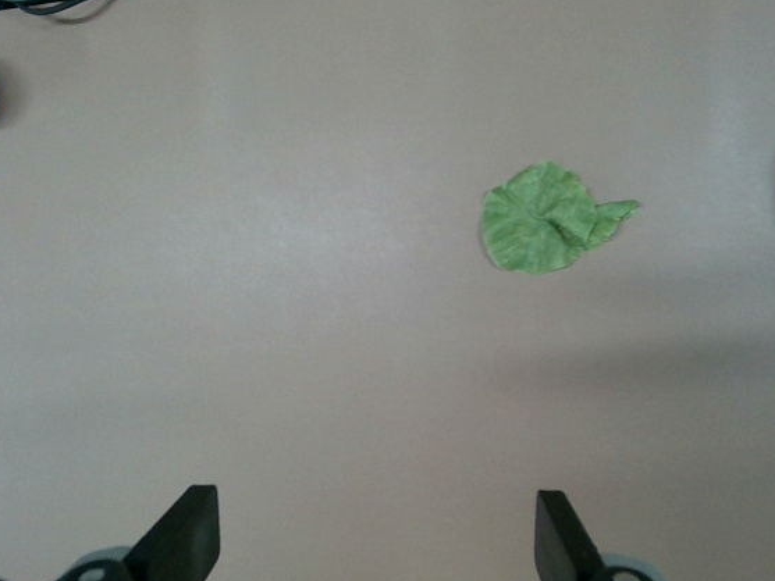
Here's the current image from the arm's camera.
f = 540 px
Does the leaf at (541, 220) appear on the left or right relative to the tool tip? Right, I think.
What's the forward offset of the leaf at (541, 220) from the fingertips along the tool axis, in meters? Still 0.39 m.
